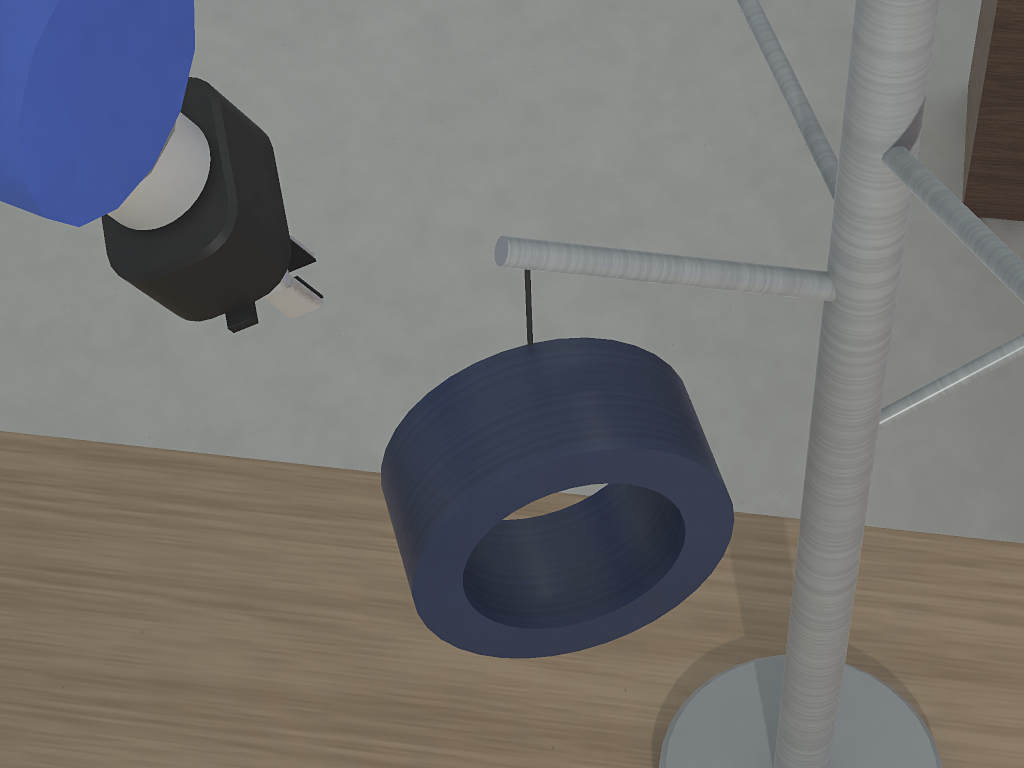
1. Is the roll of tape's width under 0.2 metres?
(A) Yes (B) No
A
